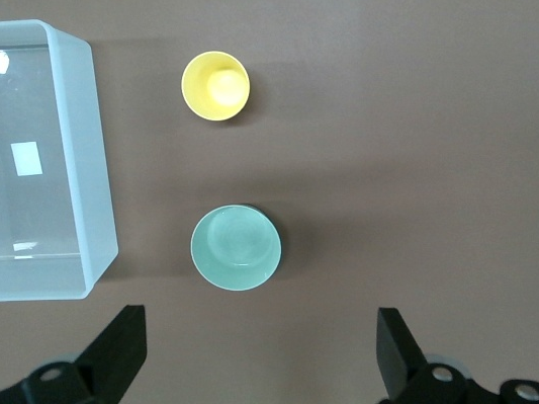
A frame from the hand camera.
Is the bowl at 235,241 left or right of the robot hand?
left

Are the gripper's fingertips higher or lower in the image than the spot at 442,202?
lower

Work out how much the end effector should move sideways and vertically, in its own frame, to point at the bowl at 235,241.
2.7 inches to the left, 3.3 inches down

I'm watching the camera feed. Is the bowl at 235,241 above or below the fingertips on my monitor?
above

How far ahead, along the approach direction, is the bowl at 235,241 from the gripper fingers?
15.8 inches

